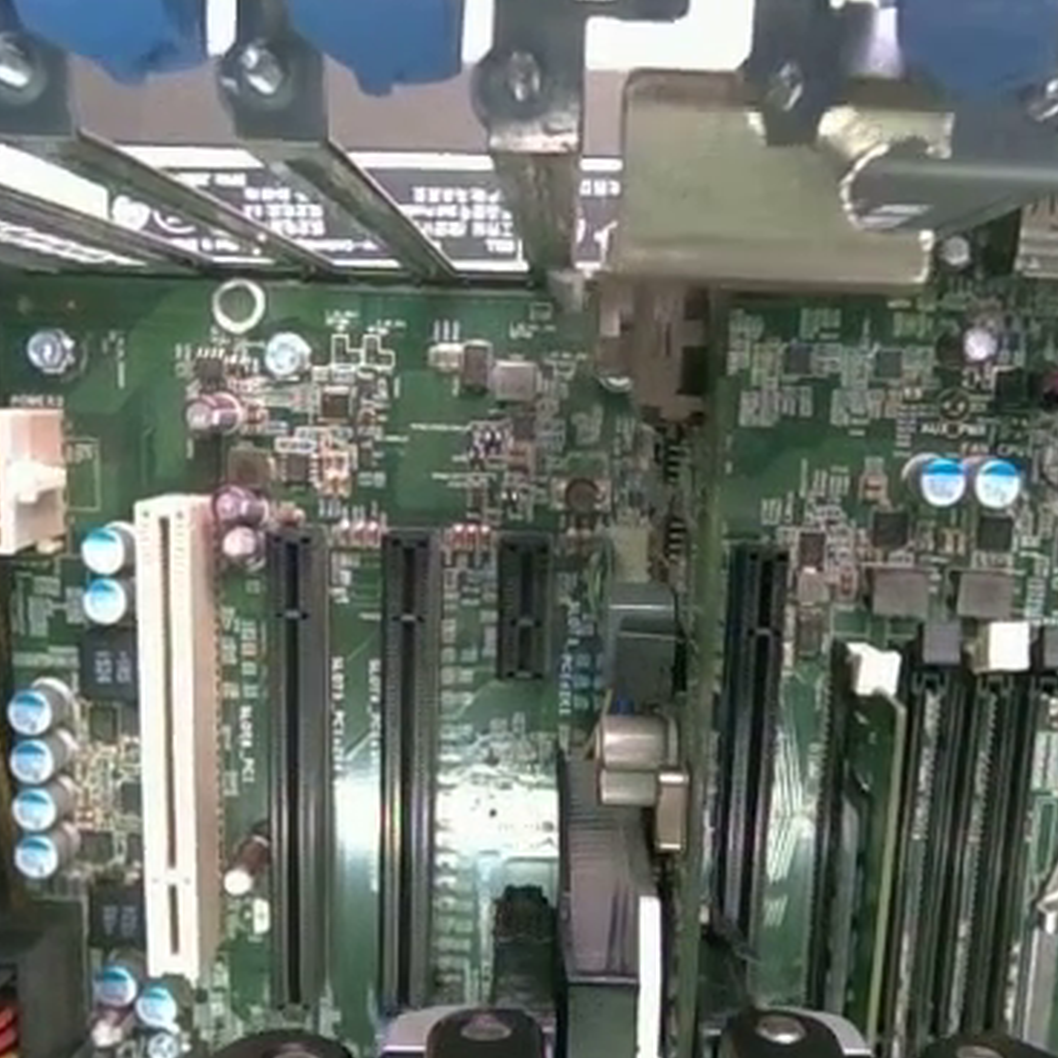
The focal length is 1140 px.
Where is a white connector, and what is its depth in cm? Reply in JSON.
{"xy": [30, 436], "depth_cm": 18.7}
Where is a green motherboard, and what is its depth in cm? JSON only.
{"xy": [1050, 762], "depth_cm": 20.9}
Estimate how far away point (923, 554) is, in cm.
20.3
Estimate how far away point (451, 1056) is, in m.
0.100
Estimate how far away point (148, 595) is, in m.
0.193
